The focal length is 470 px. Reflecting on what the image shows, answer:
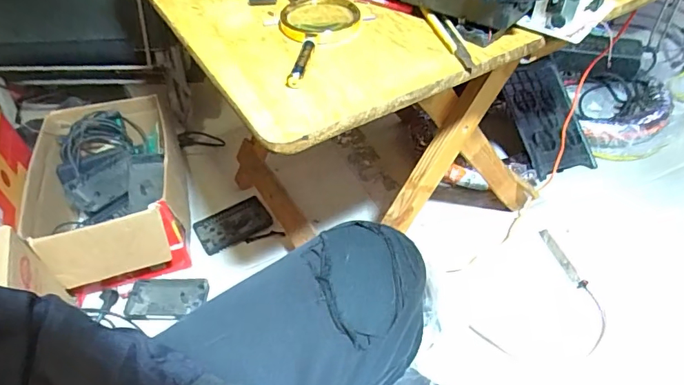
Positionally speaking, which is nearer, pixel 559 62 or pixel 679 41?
pixel 559 62

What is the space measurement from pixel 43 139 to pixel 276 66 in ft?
2.52

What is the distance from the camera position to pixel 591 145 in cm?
113.2

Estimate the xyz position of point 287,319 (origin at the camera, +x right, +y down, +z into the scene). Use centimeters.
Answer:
(-4.4, 10.2, 37.6)

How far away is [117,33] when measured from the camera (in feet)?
3.39

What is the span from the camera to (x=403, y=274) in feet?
1.38

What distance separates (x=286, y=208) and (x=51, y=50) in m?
0.68

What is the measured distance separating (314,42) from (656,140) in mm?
976

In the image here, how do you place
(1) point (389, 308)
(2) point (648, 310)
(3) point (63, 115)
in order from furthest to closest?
(3) point (63, 115), (2) point (648, 310), (1) point (389, 308)

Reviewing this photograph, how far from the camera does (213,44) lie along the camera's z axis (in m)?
0.52

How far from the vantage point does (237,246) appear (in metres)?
1.01

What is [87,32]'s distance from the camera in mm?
1038

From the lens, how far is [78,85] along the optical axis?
1.23m

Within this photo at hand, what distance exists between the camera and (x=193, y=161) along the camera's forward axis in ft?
4.05

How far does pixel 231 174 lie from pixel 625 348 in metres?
0.94

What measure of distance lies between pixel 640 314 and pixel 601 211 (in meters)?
0.26

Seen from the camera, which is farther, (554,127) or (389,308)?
(554,127)

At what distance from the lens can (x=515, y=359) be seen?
2.672 feet

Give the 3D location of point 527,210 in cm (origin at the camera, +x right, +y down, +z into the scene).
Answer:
(40.3, 3.8, 101.6)

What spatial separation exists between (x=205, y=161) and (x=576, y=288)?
919 millimetres

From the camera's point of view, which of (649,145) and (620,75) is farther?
(620,75)

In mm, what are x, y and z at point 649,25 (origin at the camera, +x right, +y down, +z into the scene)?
(850, -461, 1293)

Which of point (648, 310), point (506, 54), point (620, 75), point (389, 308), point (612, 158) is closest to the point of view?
point (389, 308)
